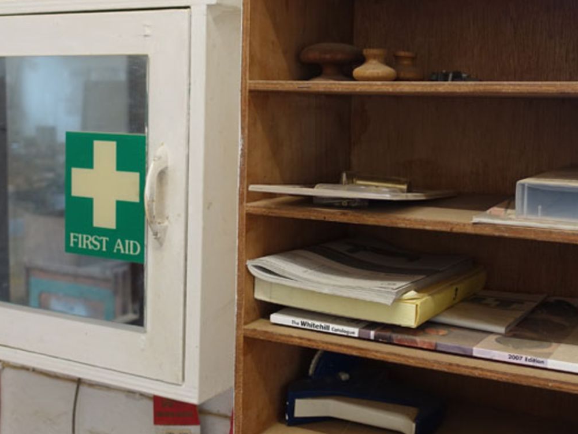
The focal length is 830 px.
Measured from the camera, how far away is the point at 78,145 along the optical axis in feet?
4.64

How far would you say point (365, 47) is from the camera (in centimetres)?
141

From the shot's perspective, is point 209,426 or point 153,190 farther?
point 209,426

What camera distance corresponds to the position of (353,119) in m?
1.44

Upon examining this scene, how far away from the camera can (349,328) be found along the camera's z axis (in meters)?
1.16

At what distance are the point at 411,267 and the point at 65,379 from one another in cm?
93

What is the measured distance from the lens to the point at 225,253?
1390mm

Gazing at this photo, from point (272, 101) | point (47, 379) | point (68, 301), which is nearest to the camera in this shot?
point (272, 101)

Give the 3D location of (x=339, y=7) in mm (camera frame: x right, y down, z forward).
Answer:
(86, -355, 1385)

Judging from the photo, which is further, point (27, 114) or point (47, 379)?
point (47, 379)

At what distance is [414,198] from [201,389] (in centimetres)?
50

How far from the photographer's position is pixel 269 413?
129 centimetres

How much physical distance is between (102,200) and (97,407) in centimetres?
59

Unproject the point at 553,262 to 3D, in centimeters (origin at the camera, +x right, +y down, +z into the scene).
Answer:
(41, 7, 130)

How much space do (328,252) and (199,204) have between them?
0.22m

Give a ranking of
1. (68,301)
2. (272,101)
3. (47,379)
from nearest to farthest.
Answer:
1. (272,101)
2. (68,301)
3. (47,379)

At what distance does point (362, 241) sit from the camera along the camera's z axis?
55.0 inches

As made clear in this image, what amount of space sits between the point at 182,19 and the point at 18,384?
3.36 feet

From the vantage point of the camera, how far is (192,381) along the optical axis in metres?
1.35

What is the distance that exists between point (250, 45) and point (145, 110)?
10.0 inches

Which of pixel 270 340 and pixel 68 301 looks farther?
pixel 68 301

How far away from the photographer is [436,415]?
4.16ft

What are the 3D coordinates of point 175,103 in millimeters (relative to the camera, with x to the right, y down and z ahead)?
(-180, -180, 1300)
